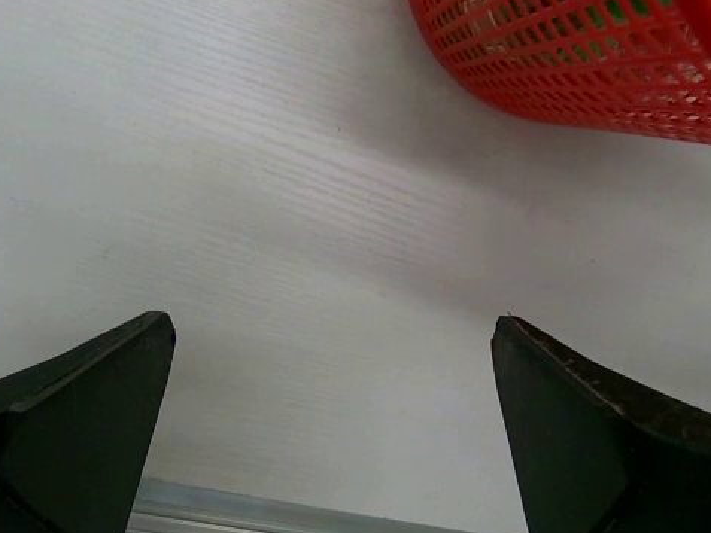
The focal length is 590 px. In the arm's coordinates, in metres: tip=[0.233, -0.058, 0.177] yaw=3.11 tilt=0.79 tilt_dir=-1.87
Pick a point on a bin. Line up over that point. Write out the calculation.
Bin: at (556, 33)
Going straight down, the gripper lands at: (260, 253)
Offset right in the image: about 0.079 m
Offset up in the image: about 0.085 m
Image right, in the arm's axes = (cos(yaw), sin(yaw)) = (cos(3.11), sin(3.11)) = (-1.000, 0.032)
Image up, in the arm's axes = (-sin(yaw), cos(yaw)) = (-0.032, -1.000)
Move = offset right * image right + offset up * image up = 0.079 * (-1.000, 0.032) + 0.085 * (-0.032, -1.000) = (-0.082, -0.082) m
Target = tip + move = (0.233, -0.058) + (-0.082, -0.082) = (0.151, -0.140) m
Length of the move = sqrt((-0.082)^2 + (-0.082)^2) = 0.116 m
Lined up before the move (within 0.02 m)? 0.116 >= 0.02, so no
